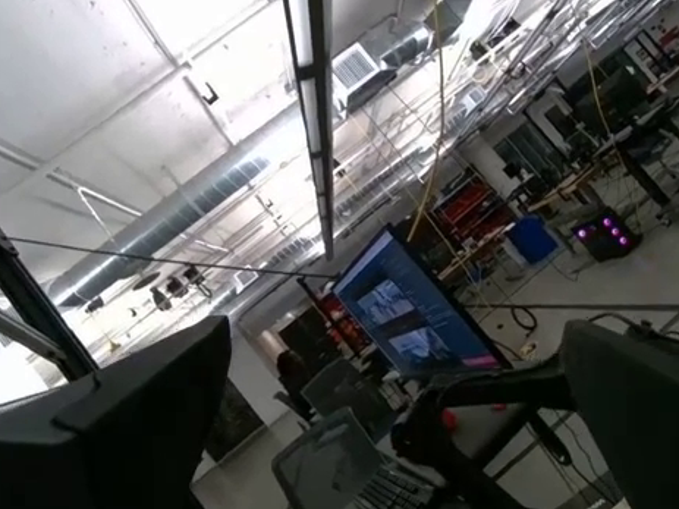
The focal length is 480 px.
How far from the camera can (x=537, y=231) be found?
553.1 centimetres

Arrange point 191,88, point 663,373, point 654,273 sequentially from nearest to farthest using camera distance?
1. point 663,373
2. point 191,88
3. point 654,273

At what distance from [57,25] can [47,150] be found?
2.891 ft

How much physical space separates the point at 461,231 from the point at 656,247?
6.340 feet

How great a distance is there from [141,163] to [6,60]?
4.572ft

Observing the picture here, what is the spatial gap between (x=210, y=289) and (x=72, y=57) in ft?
9.863

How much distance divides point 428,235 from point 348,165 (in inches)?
48.29

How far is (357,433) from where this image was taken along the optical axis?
1862mm

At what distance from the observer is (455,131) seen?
5.275m

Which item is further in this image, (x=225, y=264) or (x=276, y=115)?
(x=225, y=264)

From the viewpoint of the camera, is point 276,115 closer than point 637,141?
Yes

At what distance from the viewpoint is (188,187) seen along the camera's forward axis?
3.787m

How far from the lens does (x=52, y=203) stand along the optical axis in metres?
3.332

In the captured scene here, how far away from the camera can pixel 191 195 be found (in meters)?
3.769

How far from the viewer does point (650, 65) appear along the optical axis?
5.199 metres

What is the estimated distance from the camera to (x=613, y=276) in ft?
14.306

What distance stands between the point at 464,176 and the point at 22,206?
4248 mm

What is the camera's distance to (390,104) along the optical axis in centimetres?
532.0

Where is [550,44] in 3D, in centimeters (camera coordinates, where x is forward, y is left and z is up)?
(510.8, -229.5, 227.8)

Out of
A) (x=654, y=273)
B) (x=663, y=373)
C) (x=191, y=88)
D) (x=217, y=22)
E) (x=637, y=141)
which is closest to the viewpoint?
(x=663, y=373)

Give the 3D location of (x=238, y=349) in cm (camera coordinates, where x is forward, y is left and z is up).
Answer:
(503.1, 105.3, -99.6)

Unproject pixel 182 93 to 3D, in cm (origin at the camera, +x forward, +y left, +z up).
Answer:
(326.2, 105.8, 109.1)

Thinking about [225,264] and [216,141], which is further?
[225,264]
